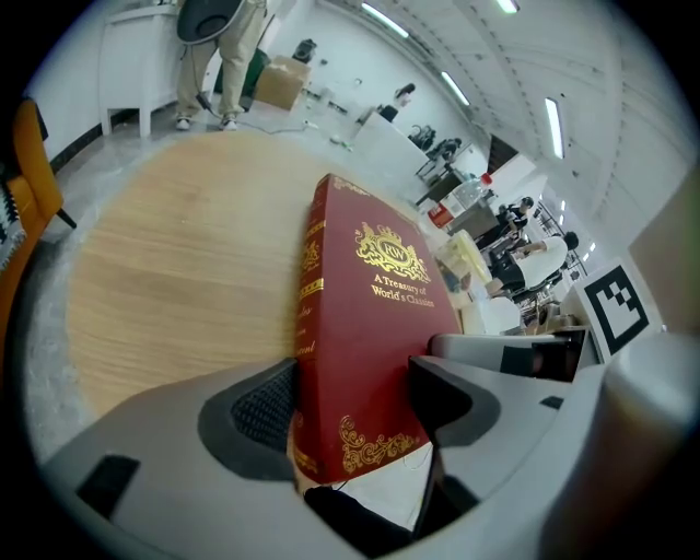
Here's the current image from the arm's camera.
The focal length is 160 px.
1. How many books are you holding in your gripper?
Just one.
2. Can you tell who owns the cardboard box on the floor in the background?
No, I can't tell who owns the cardboard box from this photo.
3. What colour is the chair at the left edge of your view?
The chair is orange.
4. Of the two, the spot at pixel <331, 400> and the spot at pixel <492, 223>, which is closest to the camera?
The spot at pixel <331, 400>
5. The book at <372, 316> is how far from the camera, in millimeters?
101 mm
